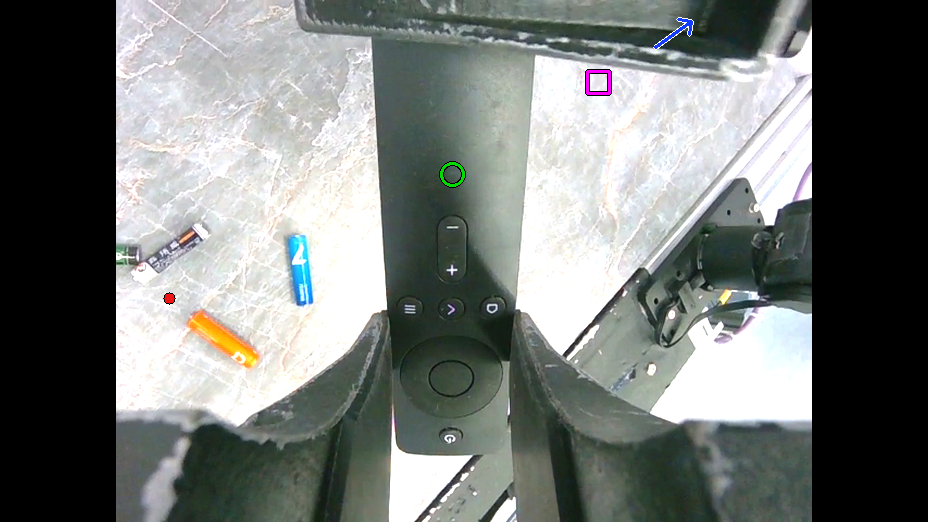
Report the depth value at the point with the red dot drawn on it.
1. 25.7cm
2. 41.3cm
1
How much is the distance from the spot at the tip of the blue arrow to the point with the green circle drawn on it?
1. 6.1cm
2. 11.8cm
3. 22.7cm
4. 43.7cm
1
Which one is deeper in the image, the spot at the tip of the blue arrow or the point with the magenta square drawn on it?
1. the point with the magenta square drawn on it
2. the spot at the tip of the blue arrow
1
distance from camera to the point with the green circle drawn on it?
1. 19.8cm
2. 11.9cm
2
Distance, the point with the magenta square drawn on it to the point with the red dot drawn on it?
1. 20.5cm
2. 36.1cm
2
